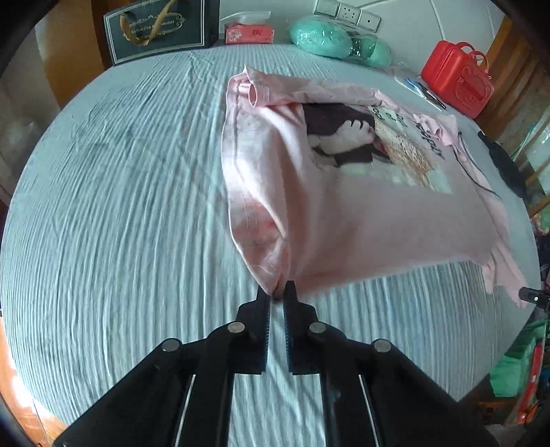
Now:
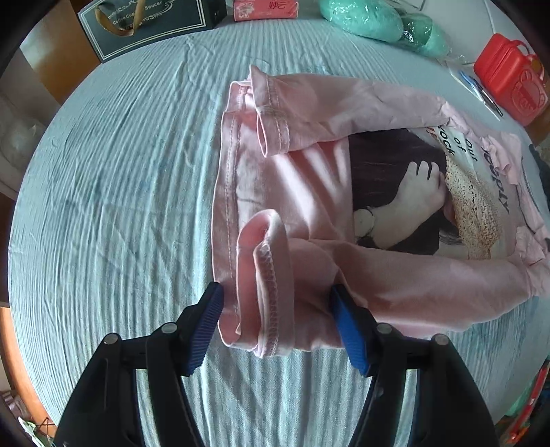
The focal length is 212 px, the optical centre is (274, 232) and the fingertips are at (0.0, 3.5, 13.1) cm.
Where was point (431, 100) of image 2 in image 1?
[365, 89]
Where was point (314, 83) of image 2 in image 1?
[282, 78]
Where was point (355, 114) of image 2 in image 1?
[307, 92]
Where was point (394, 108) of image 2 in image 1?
[335, 92]
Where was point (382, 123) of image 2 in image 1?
[325, 98]
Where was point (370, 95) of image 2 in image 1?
[318, 86]
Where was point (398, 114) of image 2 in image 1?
[337, 95]
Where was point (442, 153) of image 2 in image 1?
[371, 117]
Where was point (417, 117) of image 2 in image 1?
[352, 98]
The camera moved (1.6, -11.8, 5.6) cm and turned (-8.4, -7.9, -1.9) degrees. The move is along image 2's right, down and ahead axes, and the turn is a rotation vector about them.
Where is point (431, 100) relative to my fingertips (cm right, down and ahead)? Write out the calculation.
In image 1: (365, 89)
Lens distortion: too large to triangulate
Estimated depth: about 15.6 cm
Right of the camera: about 18.0 cm
Down from the camera: about -15.2 cm
From the fingertips = (right, down, depth) - fingertips = (18.0, -15.2, 15.6) - (0.0, 3.5, 13.1) = (18.0, -18.7, 2.5) cm
Would the fingertips close on that exact spot? no
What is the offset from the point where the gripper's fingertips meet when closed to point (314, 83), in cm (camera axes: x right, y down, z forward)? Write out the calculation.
In image 1: (282, 78)
Lens distortion: too large to triangulate
Estimated depth: about 14.7 cm
Right of the camera: about 3.4 cm
Down from the camera: about -12.8 cm
From the fingertips = (right, down, depth) - fingertips = (3.4, -12.8, 14.7) - (0.0, 3.5, 13.1) = (3.4, -16.3, 1.6) cm
Would the fingertips close on that exact spot? no
